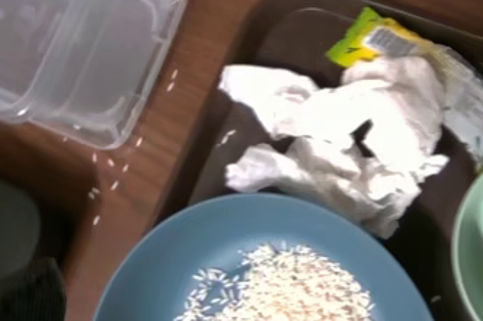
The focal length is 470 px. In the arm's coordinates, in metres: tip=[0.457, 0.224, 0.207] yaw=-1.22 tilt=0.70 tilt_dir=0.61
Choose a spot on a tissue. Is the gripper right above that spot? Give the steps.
Tissue: at (335, 134)
Where the gripper would land: (355, 260)
Error right in the picture ≈ -0.009 m
Error up in the picture ≈ 0.074 m
Picture right, in the arm's axes = (cos(yaw), sin(yaw)) = (cos(-1.22), sin(-1.22)) = (0.344, -0.939)
Picture up, in the arm's axes = (-sin(yaw), cos(yaw)) = (0.939, 0.344)
Move = error right × picture right + error up × picture up = -0.009 × (0.344, -0.939) + 0.074 × (0.939, 0.344) = (0.066, 0.034) m
New position = tip + move = (0.457, 0.224) + (0.066, 0.034) = (0.523, 0.258) m
Length of the move = √(0.066² + 0.034²) = 0.074 m
Lined up (within 0.02 m)? 0.074 ≥ 0.02, so no
